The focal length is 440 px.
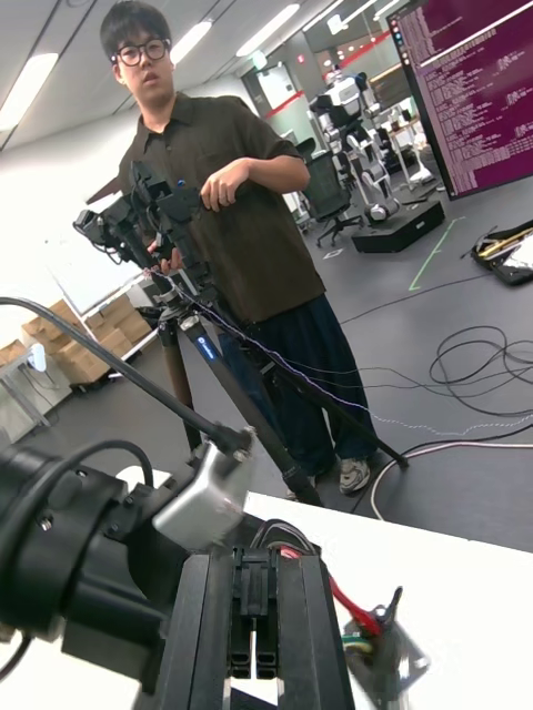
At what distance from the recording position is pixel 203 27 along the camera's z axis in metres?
4.676

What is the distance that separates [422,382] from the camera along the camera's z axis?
80.45 inches

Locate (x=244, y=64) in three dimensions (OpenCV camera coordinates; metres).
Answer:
(-0.198, -3.729, 5.523)

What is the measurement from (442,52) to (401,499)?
1529 mm

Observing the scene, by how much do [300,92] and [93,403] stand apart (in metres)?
4.448

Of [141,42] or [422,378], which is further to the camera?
[422,378]

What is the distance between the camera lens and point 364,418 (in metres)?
1.672

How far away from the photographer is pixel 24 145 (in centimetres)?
500.3

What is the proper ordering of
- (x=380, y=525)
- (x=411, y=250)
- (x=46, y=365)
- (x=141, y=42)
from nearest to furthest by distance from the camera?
(x=380, y=525)
(x=141, y=42)
(x=411, y=250)
(x=46, y=365)

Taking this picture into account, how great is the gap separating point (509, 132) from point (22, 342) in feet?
15.486

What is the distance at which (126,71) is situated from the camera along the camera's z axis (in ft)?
3.680

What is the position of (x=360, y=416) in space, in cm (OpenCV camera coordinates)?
(38.0, 23.0, 165.9)

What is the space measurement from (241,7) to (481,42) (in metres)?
4.475

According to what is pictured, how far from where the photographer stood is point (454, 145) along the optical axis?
160.6 cm

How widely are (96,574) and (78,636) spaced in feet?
0.094

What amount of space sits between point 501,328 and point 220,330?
5.316 ft

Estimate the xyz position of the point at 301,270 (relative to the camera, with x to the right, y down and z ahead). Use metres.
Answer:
(0.130, -0.272, 1.378)

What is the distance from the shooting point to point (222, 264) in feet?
4.302

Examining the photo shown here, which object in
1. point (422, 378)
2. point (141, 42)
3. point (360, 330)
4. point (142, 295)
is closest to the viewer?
point (141, 42)

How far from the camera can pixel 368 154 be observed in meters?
3.996

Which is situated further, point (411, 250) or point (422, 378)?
point (411, 250)

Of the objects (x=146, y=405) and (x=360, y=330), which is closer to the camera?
(x=360, y=330)

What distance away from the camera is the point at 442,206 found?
405.1 cm
